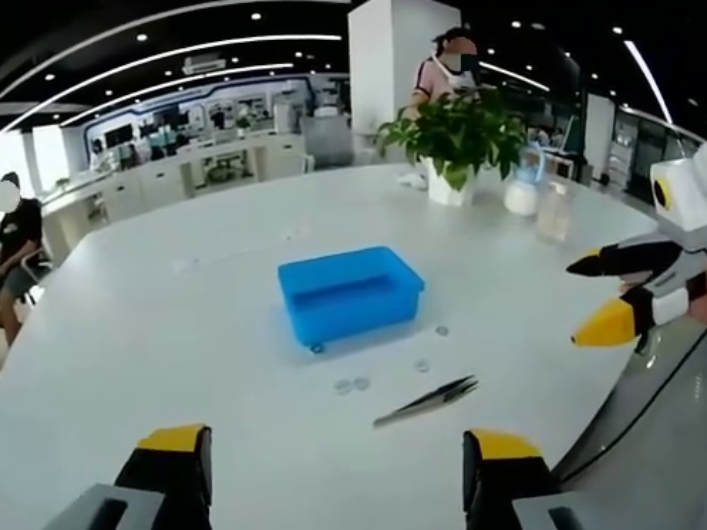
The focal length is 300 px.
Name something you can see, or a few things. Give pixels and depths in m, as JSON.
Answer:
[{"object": "tweezers", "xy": [426, 401], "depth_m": 0.281}]

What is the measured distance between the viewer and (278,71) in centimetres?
438.4

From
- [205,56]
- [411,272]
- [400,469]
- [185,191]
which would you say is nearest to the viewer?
[400,469]

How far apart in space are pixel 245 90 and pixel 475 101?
5.027 m

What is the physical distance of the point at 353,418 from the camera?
266 millimetres

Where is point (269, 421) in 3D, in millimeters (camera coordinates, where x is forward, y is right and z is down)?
(261, -83, 155)

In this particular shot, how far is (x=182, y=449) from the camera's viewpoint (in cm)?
7.3

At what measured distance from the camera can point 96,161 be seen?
10.314 feet

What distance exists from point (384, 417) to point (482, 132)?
662 mm

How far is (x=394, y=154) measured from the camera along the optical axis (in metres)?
2.520

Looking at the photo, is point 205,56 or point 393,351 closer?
point 393,351

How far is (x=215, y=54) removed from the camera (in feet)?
12.437

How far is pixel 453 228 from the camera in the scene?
2.182ft

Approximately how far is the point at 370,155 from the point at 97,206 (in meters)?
2.575

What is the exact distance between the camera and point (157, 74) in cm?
353.4

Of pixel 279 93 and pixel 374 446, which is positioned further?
pixel 279 93

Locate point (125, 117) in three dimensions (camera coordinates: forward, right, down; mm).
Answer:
(3585, -3830, -2642)

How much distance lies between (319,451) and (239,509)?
3.68 inches
